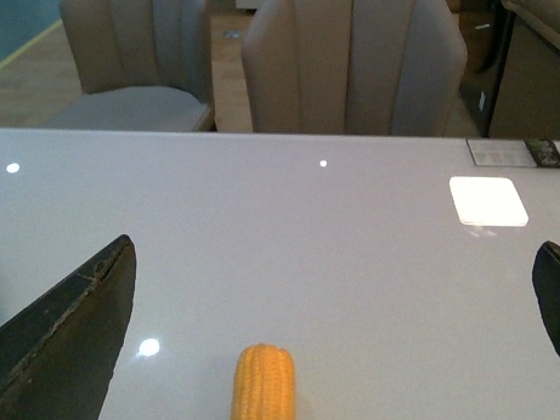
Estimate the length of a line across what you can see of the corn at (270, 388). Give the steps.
Real span ≈ 4.7 cm
Opposite edges: (233, 388), (295, 388)
Span in the image = 295 - 233 = 62 px
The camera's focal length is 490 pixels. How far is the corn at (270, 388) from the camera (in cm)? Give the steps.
Depth = focal length × real span / span in the image = 490 × 4.7 / 62 = 37.1 cm
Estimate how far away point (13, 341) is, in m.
0.069
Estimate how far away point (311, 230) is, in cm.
62.3
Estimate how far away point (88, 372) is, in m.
0.081
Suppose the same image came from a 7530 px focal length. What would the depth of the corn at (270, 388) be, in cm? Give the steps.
Depth = focal length × real span / span in the image = 7530 × 4.7 / 62 = 570.8 cm
